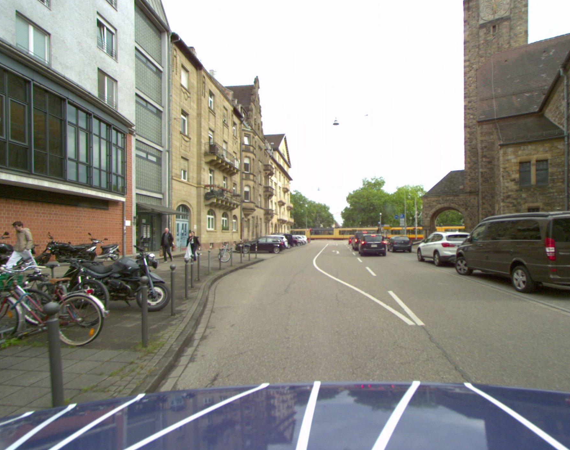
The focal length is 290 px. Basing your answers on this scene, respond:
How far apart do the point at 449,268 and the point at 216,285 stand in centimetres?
1022

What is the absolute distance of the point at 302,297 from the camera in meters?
7.86

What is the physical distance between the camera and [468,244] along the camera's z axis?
9.10 meters

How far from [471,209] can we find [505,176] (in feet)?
74.6

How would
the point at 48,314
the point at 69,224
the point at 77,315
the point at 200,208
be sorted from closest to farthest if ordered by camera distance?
the point at 77,315 → the point at 48,314 → the point at 69,224 → the point at 200,208

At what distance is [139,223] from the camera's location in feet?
70.7

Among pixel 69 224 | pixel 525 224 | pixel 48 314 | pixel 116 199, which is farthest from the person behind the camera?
pixel 116 199

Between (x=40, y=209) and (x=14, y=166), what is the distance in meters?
9.25

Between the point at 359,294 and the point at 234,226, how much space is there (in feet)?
92.3

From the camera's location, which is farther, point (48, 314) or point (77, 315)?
point (48, 314)

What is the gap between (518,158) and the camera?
1606cm

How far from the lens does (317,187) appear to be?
48.9 metres

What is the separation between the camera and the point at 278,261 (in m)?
19.4

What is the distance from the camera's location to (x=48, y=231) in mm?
13131

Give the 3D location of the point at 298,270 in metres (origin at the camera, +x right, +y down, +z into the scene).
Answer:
(0.73, 2.22, 14.26)

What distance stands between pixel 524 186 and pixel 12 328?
71.2ft

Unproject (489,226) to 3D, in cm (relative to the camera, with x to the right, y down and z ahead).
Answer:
(620, 5, 818)

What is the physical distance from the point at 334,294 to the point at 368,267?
6.45 meters

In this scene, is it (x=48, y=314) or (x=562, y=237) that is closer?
(x=48, y=314)

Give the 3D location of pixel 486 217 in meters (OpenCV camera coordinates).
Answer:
(16.55, -0.63, 22.20)

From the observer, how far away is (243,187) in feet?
122

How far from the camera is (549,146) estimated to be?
1526 centimetres

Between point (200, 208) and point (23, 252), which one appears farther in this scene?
point (200, 208)
